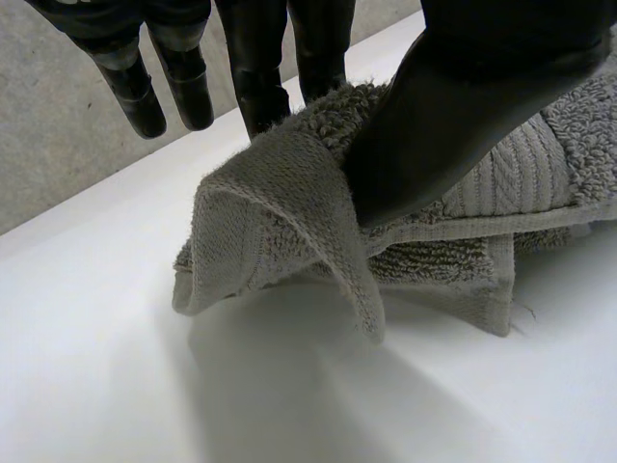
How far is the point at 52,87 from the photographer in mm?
516

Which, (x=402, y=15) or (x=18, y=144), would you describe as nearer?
(x=18, y=144)

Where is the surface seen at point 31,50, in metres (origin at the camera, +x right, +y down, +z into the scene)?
(-0.364, -0.241, 0.492)

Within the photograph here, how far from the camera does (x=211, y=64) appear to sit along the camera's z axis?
616 mm

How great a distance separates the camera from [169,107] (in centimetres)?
60.0

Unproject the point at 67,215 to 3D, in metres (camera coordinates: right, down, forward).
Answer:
(-0.315, -0.025, 0.487)

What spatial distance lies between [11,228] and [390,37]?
71.1 centimetres

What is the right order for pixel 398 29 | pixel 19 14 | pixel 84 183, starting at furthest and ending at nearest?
1. pixel 398 29
2. pixel 84 183
3. pixel 19 14

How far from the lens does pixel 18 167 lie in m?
0.525

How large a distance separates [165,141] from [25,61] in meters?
0.198

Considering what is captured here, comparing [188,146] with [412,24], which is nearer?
[188,146]

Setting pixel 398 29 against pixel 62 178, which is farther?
pixel 398 29

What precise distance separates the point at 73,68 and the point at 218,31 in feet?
0.725

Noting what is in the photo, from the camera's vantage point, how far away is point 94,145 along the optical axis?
564 millimetres

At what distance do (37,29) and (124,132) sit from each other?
159 millimetres

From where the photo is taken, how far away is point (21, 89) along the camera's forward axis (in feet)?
1.639

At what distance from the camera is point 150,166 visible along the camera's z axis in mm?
547

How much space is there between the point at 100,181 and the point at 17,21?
0.712ft

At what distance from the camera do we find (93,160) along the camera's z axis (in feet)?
1.872

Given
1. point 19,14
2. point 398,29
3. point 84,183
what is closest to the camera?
point 19,14

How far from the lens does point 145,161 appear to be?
0.581 m

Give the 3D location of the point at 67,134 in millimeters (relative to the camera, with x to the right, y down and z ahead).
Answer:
(-350, -145, 542)
